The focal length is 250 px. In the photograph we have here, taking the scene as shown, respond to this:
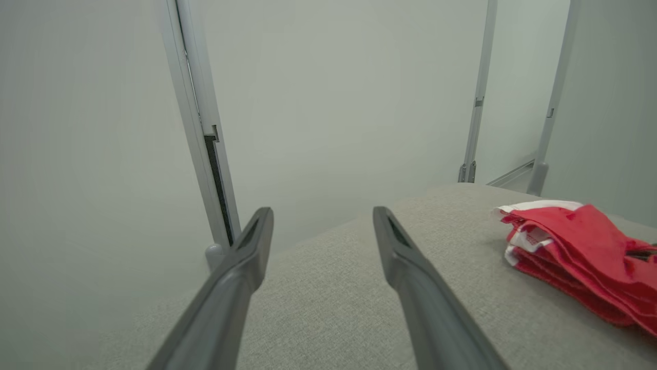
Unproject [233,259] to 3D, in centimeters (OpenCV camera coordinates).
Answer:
(-2.8, 1.9, 7.5)

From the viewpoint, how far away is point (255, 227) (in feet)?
0.30

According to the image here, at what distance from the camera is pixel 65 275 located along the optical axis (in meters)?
0.43

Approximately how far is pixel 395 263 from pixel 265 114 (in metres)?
0.55

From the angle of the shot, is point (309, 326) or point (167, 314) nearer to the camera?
point (309, 326)

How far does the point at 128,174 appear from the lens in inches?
17.74

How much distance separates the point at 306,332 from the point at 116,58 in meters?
0.50

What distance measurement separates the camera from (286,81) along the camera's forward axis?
562 mm

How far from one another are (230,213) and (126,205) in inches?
7.78

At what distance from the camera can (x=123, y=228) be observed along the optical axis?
470 mm

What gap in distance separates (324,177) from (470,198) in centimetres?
36.8

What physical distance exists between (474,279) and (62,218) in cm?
62.7

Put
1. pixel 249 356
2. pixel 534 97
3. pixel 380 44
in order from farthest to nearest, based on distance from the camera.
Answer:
pixel 534 97 > pixel 380 44 > pixel 249 356

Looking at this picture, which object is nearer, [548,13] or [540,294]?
[540,294]

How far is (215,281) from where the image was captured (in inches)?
2.63

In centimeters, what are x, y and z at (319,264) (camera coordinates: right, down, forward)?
(-1.1, 8.1, 30.3)

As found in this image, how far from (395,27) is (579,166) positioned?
0.87 m

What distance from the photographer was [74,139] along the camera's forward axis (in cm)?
39.1

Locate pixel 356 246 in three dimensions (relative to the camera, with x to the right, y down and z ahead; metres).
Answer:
(0.038, 0.066, 0.338)

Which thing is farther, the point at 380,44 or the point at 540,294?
the point at 380,44

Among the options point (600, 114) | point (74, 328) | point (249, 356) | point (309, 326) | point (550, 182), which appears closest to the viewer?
point (249, 356)

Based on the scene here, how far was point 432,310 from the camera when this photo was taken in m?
0.06

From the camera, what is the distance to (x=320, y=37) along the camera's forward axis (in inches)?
22.52
